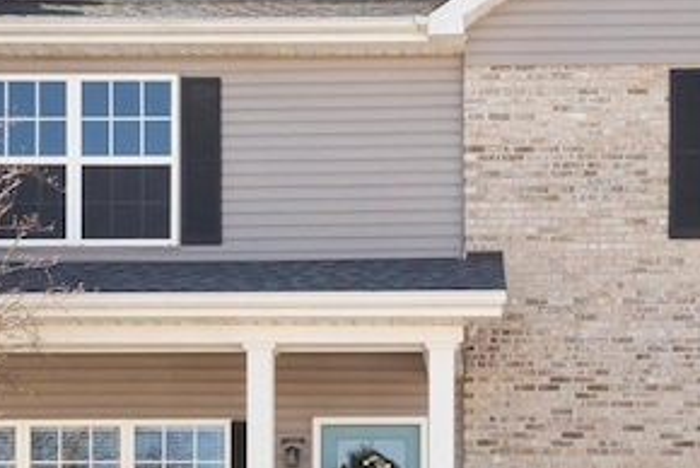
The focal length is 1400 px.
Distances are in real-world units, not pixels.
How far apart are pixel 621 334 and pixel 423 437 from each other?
6.41 feet

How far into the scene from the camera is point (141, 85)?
12554mm

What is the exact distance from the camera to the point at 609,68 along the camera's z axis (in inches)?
468

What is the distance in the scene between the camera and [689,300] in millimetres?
11612

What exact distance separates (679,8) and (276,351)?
4.48 metres

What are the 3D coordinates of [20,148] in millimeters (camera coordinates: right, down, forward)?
(-2867, -740, 12585)

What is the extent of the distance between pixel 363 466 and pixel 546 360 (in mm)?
1856

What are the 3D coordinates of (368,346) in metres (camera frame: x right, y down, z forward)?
(0.15, 0.90, 11.24)

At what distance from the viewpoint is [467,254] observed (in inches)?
469

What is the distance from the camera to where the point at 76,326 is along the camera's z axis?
1112 cm

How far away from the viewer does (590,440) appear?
11614 mm

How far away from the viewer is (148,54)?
1247 centimetres

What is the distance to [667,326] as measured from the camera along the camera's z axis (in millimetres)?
11608

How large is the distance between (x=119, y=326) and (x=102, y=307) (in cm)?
27

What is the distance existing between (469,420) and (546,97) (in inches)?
112

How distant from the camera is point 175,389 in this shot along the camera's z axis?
12.3 m

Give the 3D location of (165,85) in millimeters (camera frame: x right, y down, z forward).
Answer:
(-1611, -1297, 12560)

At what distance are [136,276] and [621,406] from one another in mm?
4185
